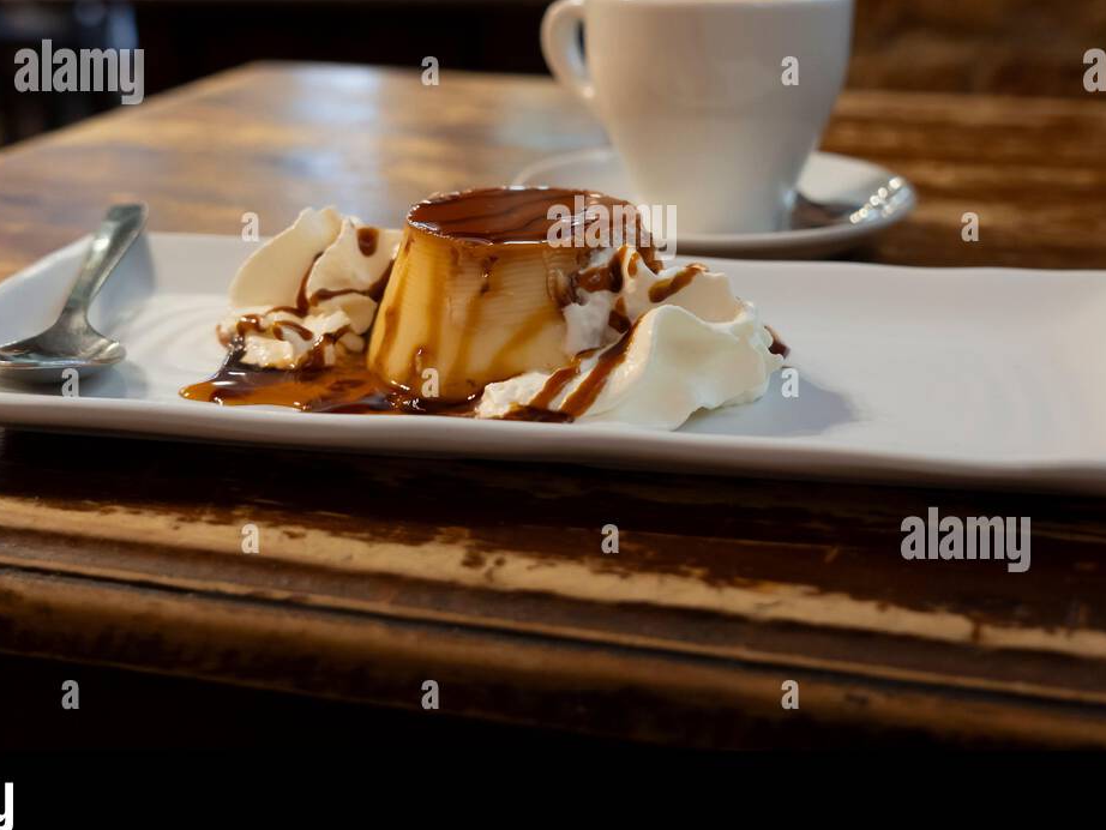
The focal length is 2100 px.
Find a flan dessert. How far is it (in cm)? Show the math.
Position in the image: (487, 318)
Opposite edges: (230, 308), (782, 347)
Size in the image = √((782 - 230)² + (347 - 308)²) = 553 px
Actual size ≈ 14.5 cm
Depth = focal length × actual size / size in the image = 2100 × 14.5 / 553 = 55.1 cm
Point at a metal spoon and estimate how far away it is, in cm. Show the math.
Position in the image: (72, 317)
Opposite edges: (32, 379), (144, 205)
Size in the image = √((144 - 32)² + (379 - 205)²) = 207 px
Actual size ≈ 5.4 cm
Depth = focal length × actual size / size in the image = 2100 × 5.4 / 207 = 54.8 cm
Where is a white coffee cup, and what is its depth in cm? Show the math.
Position in the image: (707, 84)
Opposite edges: (542, 18), (823, 127)
Size in the image = √((823 - 542)² + (127 - 18)²) = 301 px
Actual size ≈ 10.2 cm
Depth = focal length × actual size / size in the image = 2100 × 10.2 / 301 = 71.2 cm
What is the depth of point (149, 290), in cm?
61.4
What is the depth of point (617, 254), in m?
0.56
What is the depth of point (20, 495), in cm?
50.4
